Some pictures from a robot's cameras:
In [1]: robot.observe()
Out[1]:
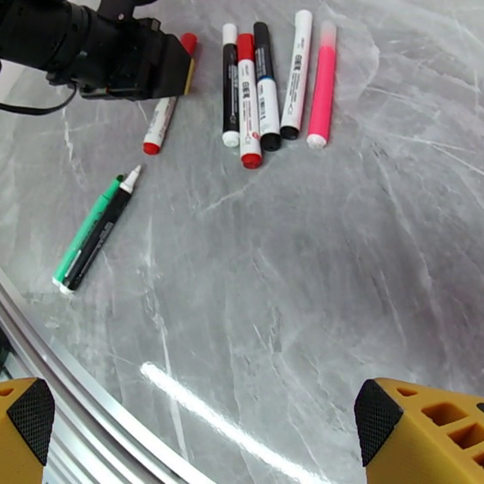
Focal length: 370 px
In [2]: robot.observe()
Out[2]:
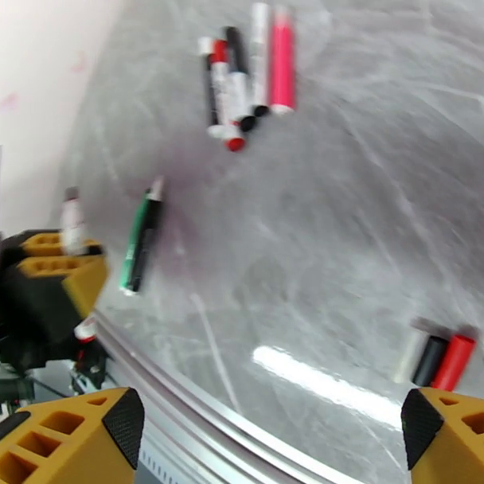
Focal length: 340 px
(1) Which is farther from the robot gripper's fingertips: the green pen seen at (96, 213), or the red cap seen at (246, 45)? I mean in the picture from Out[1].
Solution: The red cap
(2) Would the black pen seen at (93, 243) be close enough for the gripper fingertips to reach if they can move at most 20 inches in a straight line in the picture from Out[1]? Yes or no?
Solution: Yes
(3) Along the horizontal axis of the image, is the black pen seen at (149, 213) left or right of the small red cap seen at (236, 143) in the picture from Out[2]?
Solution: Left
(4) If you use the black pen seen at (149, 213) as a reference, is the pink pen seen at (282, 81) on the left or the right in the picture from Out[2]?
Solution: Right
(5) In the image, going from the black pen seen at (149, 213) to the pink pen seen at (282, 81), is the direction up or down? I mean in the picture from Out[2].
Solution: Up
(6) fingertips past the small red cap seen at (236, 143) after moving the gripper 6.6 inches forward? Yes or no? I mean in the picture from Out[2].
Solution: No
